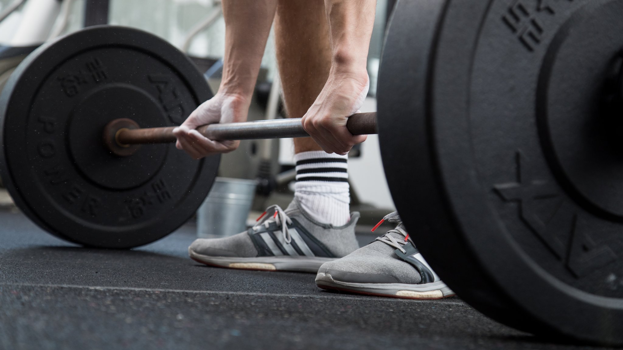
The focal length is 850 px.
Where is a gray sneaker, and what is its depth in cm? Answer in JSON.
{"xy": [279, 243], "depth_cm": 141.6}
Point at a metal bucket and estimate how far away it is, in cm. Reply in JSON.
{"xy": [225, 208], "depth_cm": 201.0}
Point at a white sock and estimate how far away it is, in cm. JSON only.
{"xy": [323, 186], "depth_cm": 140.3}
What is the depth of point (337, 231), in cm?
140.6
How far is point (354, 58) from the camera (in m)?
1.17
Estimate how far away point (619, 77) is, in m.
0.92
